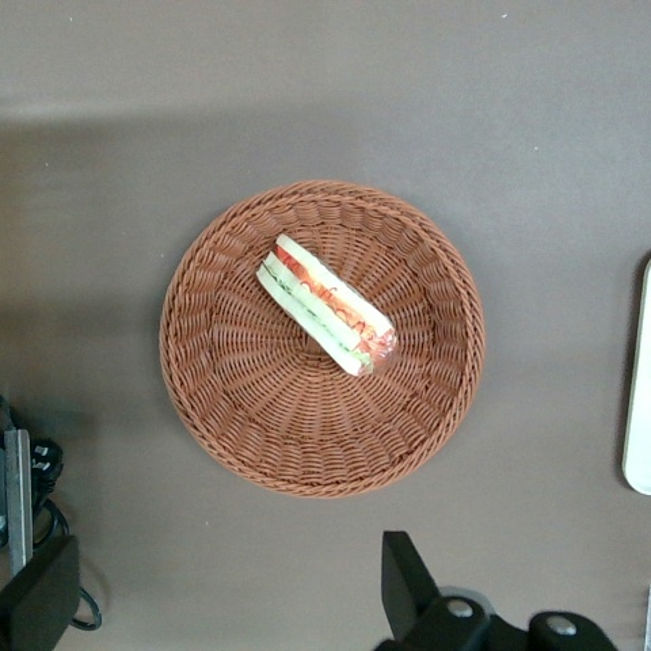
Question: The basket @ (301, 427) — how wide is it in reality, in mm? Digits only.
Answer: 290

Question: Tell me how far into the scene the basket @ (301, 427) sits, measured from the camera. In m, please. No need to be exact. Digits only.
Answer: 0.53

